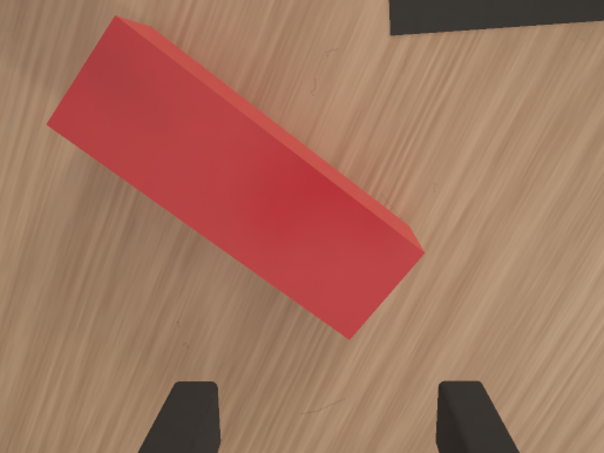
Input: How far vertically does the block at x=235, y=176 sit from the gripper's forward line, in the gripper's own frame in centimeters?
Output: up by 4.1cm
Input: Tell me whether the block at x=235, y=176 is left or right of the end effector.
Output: left
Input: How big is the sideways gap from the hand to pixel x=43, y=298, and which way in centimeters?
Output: left by 11.9cm
